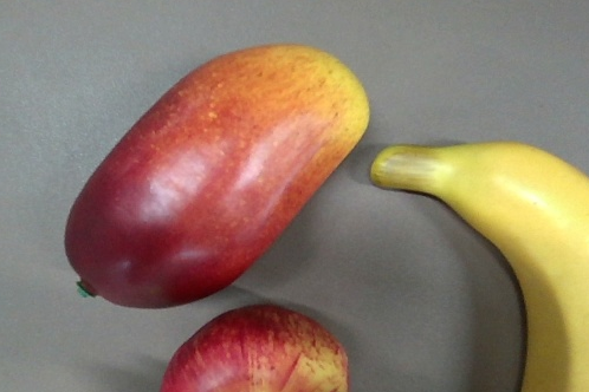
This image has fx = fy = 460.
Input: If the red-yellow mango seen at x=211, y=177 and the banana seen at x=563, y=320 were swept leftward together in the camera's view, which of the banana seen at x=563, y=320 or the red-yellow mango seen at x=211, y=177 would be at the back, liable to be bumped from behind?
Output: the banana
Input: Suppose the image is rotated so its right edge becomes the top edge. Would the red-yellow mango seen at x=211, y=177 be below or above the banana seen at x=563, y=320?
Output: below
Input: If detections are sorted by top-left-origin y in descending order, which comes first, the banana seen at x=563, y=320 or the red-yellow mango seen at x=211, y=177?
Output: the banana
